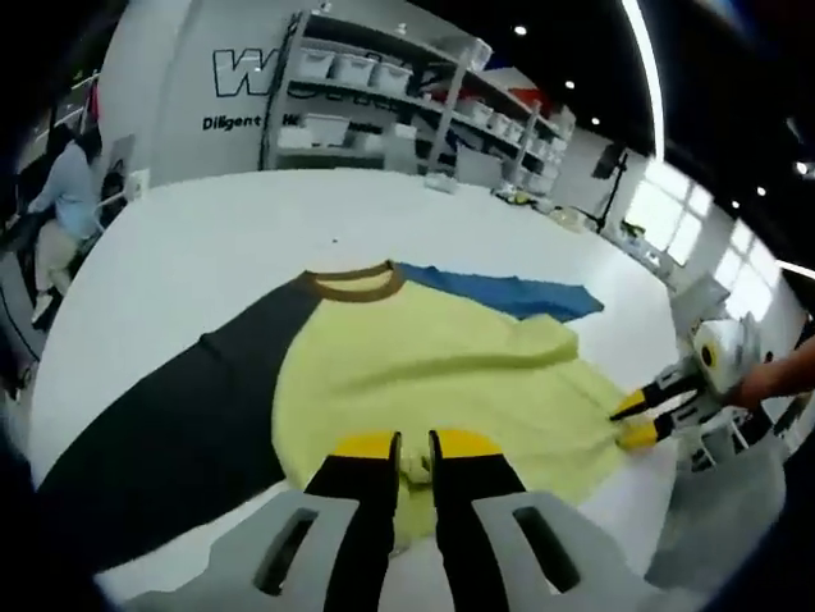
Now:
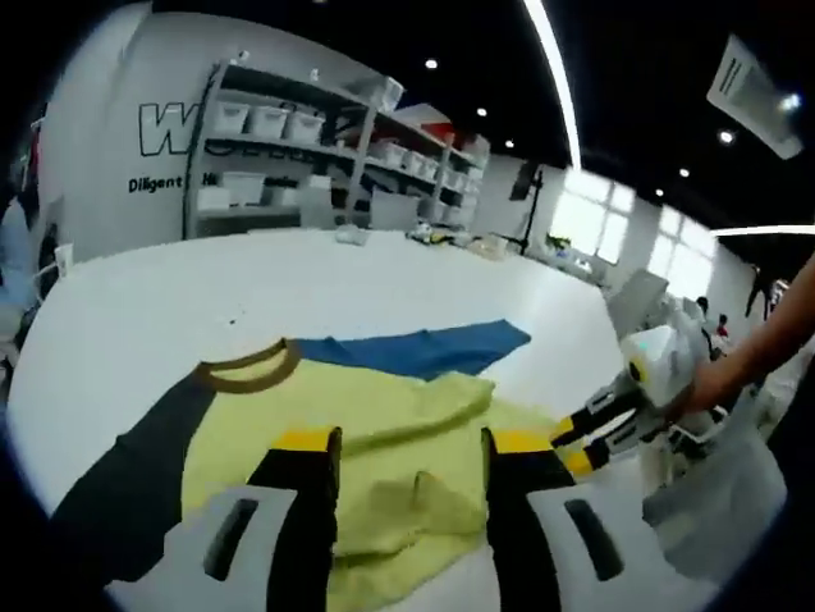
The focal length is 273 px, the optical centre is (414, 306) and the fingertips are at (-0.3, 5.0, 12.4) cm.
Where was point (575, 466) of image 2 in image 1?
[635, 439]
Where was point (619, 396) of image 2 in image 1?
[684, 376]
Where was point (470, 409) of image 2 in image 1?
[556, 352]
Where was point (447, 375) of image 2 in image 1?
[538, 318]
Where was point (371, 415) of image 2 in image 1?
[469, 339]
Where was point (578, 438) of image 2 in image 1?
[644, 411]
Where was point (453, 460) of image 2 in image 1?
[536, 397]
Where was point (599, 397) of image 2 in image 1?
[666, 374]
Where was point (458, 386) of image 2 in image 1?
[548, 329]
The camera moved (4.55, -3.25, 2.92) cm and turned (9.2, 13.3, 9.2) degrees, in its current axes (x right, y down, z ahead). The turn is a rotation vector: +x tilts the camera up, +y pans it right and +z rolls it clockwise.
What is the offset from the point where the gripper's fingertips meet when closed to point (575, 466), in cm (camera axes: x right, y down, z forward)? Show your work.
Match in image 1: (635, 439)
Lens distortion: too large to triangulate
Depth ≈ 19.7 cm
Right of the camera ≈ 15.7 cm
Down from the camera ≈ 15.7 cm
Offset = (right, down, depth) - fingertips = (15.7, 15.7, 19.7) - (-0.3, 5.0, 12.4) = (16.0, 10.7, 7.3) cm
Is that point where the fingertips would close? no
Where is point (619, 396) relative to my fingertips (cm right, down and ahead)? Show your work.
Match in image 1: (684, 376)
Lens distortion: too large to triangulate
Depth ≈ 21.3 cm
Right of the camera ≈ 21.5 cm
Down from the camera ≈ 9.4 cm
Offset = (right, down, depth) - fingertips = (21.5, 9.4, 21.3) - (-0.3, 5.0, 12.4) = (21.8, 4.4, 8.9) cm
Is that point where the fingertips would close? no
